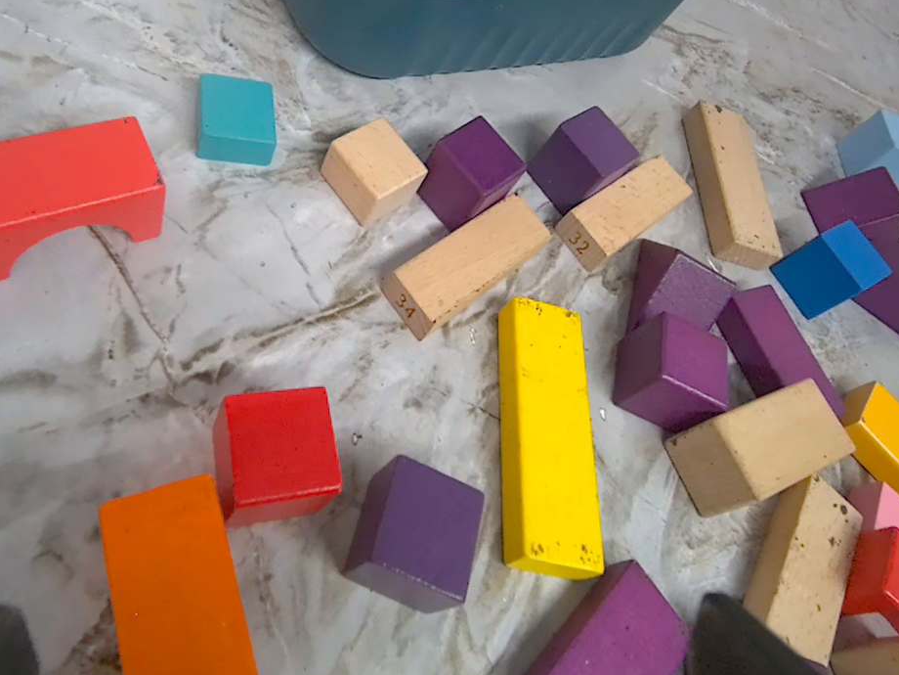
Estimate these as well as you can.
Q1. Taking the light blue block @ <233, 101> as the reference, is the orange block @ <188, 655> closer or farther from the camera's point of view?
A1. Closer

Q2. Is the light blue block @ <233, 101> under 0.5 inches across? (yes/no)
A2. No

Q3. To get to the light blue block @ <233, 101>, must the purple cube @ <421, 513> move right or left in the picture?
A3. Left

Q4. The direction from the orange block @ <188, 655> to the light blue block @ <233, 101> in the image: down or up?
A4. Up

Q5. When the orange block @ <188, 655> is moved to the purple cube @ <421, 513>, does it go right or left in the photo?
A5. Right

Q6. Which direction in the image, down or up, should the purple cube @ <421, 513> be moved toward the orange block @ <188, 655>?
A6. Down

